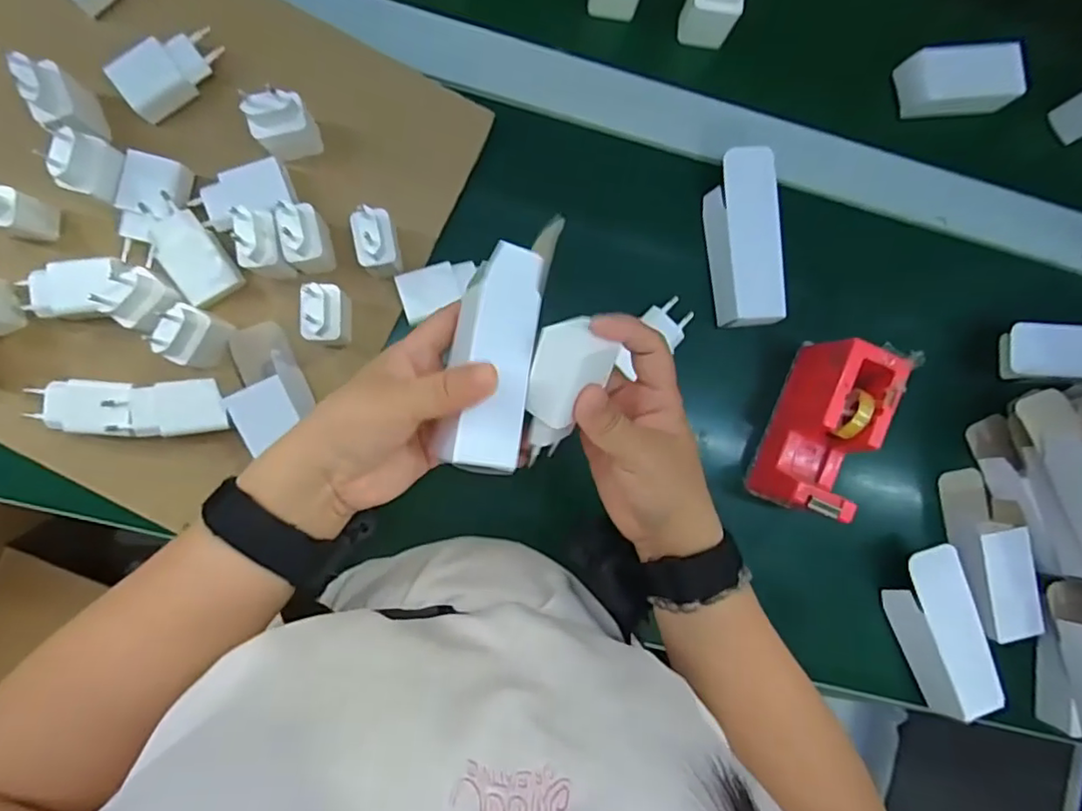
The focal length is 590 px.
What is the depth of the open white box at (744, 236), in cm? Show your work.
Opposite edges: (735, 147), (750, 326)
Actual size ≈ 14.4 cm
Size in the image = sqrt((750 - 735)^2 + (326 - 147)^2) = 180 px
Depth = focal length * actual size / size in the image = 590 * 14.4 / 180 = 47.2 cm
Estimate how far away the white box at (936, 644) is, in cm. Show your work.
Opposite edges: (913, 554), (972, 721)
Actual size ≈ 14.6 cm
Size in the image = sqrt((972 - 913)^2 + (721 - 554)^2) = 177 px
Depth = focal length * actual size / size in the image = 590 * 14.6 / 177 = 48.7 cm
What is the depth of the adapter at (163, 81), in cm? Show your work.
Opposite edges: (116, 89), (209, 27)
Actual size ≈ 8.3 cm
Size in the image = sqrt((209 - 116)^2 + (89 - 27)^2) = 112 px
Depth = focal length * actual size / size in the image = 590 * 8.3 / 112 = 43.7 cm
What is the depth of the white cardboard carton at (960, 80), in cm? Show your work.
Opposite edges: (893, 84), (1025, 76)
Actual size ≈ 11.4 cm
Size in the image = sqrt((1025 - 893)^2 + (84 - 76)^2) = 132 px
Depth = focal length * actual size / size in the image = 590 * 11.4 / 132 = 51.0 cm
